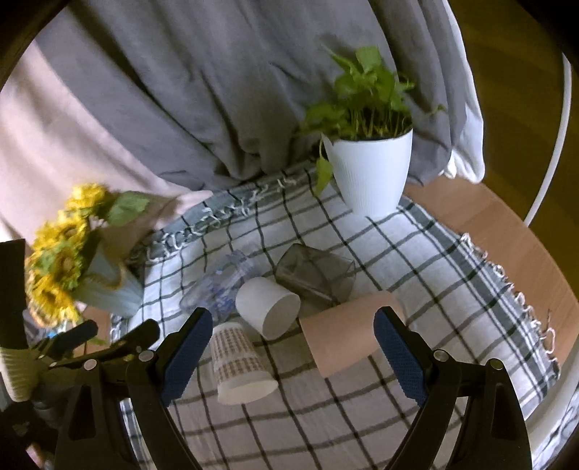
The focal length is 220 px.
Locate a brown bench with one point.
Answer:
(507,231)

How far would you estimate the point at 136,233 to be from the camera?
0.426m

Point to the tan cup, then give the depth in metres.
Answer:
(347, 333), 0.205 metres

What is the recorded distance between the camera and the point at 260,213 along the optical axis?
1.452 feet

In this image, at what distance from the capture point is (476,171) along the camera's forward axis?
33.7cm

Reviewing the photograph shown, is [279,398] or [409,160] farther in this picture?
[409,160]

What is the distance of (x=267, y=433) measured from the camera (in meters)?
0.206

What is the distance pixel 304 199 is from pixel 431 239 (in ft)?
0.815

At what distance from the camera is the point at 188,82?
257 millimetres

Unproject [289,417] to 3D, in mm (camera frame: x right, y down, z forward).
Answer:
(-4, 205, 215)

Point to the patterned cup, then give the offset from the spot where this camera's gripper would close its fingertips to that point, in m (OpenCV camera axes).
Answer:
(239, 362), offset (-0.060, 0.088, 0.088)

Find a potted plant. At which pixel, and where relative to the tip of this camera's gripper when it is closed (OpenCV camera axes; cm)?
(369, 170), offset (10.3, -14.2, 14.8)

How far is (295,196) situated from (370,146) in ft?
0.730

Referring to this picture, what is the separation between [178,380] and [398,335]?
91mm

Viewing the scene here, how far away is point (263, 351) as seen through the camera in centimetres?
27.7

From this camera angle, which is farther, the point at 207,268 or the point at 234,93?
the point at 207,268

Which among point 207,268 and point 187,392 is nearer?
point 187,392

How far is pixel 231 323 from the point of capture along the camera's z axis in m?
0.266

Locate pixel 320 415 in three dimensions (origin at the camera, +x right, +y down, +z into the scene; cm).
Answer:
(3.2, 19.7, 20.8)

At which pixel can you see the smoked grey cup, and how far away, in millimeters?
[315, 278], 270 millimeters

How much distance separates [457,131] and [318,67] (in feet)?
0.914

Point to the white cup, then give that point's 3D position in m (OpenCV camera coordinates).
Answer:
(268,307), at (-0.027, 0.067, 0.245)

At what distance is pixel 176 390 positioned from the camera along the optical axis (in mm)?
64
